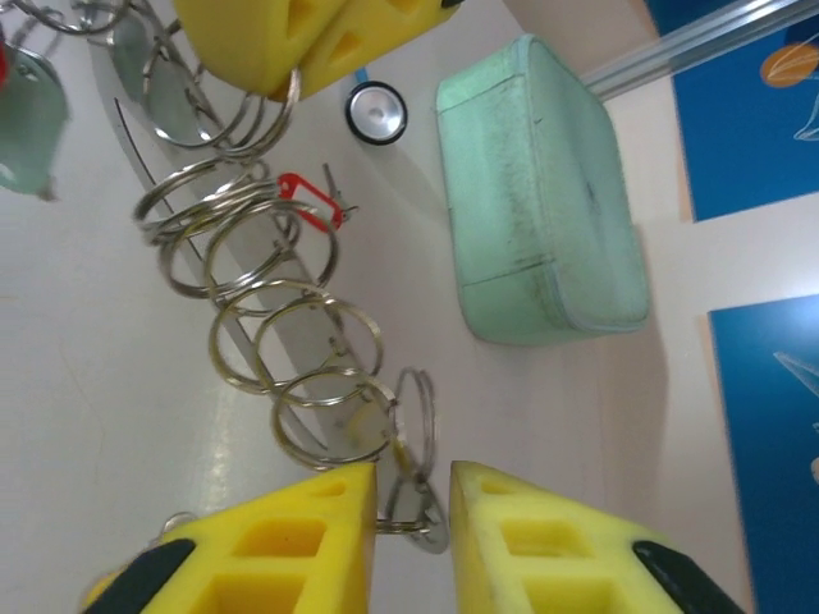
If someone pokes the right side of the keys @ column 335, row 195 from the camera's perspective, does it slide closer or farther with respect to the pale green tag @ column 26, row 113?
1) farther
2) closer
2
Suppose you skip the keys @ column 335, row 195 except when it is farther from the camera than the pale green tag @ column 26, row 113. Do you skip the keys @ column 335, row 195?
1) no
2) yes
1
Is this statement true or false: the pale green tag @ column 26, row 113 is not to the right of the keys @ column 335, row 195?
1) true
2) false
1
